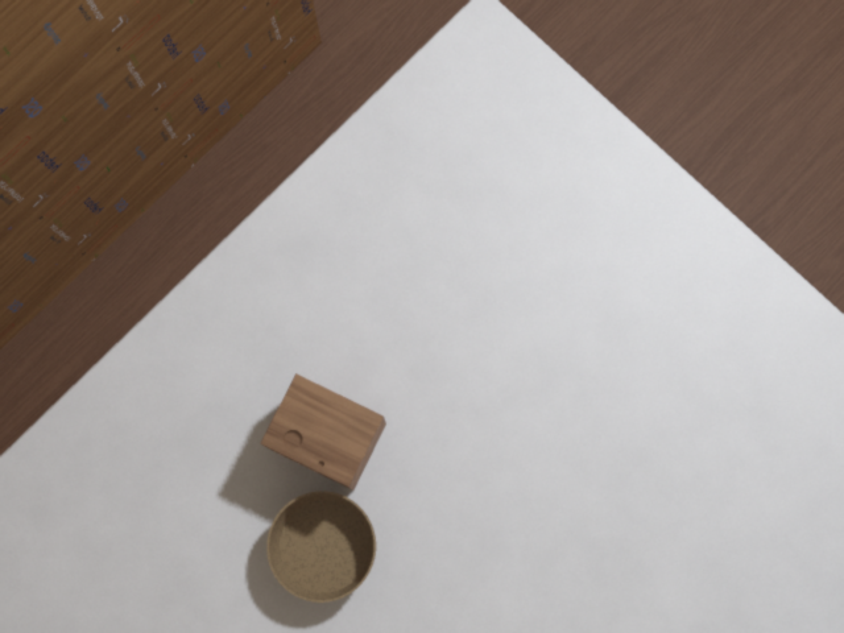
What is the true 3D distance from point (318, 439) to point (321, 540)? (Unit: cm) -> 11.0
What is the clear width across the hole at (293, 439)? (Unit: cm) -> 1.6
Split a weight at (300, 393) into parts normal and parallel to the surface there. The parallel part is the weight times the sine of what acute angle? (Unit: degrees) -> 0
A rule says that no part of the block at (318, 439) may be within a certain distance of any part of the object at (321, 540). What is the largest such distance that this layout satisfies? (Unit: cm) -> 0.8
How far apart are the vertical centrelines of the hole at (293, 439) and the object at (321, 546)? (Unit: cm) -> 9.1
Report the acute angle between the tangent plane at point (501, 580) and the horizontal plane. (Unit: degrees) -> 0
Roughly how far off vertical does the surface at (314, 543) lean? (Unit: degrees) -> 90
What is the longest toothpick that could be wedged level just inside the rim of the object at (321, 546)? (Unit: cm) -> 9.0
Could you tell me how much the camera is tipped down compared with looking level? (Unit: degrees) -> 80
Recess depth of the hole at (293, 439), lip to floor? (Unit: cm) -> 0.4
